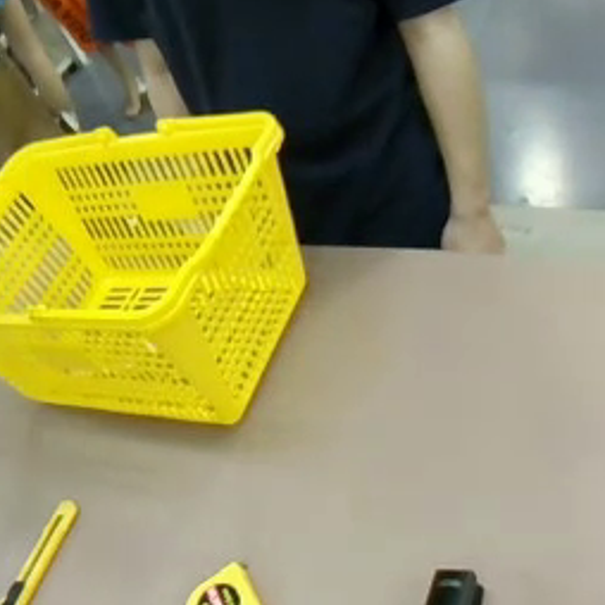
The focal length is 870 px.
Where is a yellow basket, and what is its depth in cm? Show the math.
Location: (129, 279)
Opposite edges: (103, 129), (103, 408)
Size in pixels = 408 − 129 = 279 px
Actual size ≈ 28.9 cm
Distance = focal length × actual size / size in pixels = 870 × 28.9 / 279 = 90.1 cm
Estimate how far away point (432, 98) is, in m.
0.925
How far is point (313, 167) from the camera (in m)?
1.001
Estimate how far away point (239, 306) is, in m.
0.747
